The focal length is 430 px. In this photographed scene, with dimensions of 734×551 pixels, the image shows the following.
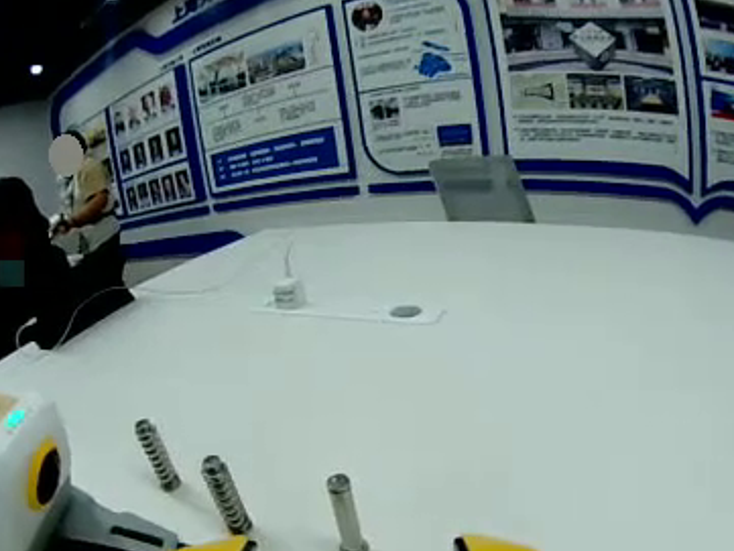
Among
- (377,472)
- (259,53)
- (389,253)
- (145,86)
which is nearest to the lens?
(377,472)

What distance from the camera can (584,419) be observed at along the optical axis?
28.6 centimetres

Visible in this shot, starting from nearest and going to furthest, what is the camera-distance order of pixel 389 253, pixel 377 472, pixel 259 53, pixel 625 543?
pixel 625 543 < pixel 377 472 < pixel 389 253 < pixel 259 53

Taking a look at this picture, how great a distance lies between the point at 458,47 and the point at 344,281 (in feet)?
5.86

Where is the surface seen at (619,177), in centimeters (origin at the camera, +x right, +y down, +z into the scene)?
(122.7, -52.2, 181.0)

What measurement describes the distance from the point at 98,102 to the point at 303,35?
2353 mm

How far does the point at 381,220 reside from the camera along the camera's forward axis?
98.68 inches

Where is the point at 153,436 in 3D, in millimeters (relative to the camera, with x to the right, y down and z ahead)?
(-149, 107, 255)

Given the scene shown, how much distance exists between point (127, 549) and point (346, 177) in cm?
246.1

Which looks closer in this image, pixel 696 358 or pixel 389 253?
pixel 696 358

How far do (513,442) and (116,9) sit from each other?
4.26m

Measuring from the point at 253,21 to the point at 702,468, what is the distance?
2948mm

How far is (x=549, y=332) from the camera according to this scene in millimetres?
435

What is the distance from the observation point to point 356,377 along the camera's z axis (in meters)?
0.40

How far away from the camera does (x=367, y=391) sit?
36.9 centimetres

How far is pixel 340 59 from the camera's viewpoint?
2.22 metres

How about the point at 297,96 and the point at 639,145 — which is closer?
the point at 639,145

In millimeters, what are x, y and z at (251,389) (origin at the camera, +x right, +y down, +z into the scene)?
(-114, 110, 397)

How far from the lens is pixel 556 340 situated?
16.34 inches

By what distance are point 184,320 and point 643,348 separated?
62.4 cm

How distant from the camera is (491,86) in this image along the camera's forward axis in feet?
6.37

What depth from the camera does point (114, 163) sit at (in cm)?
338.1

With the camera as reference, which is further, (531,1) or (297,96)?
(297,96)
